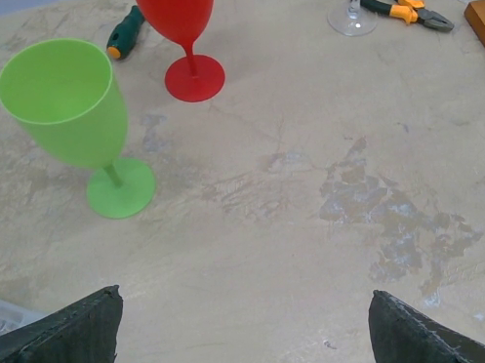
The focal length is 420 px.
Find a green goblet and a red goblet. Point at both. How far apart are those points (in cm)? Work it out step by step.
Green goblet: pixel (59, 94), depth ≈ 35.5 cm
Red goblet: pixel (177, 11), depth ≈ 39.1 cm
Offset across the image ≈ 12.9 cm
Depth offset = 39.1 − 35.5 = 3.6 cm
Distance = √(offset across the image² + depth offset²) = √(12.9² + 3.6²) = 13.4 cm
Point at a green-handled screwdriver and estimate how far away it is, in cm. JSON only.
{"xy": [125, 34], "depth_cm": 52.0}
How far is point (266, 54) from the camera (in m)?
0.54
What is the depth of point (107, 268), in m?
0.42
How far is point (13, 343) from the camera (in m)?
0.09
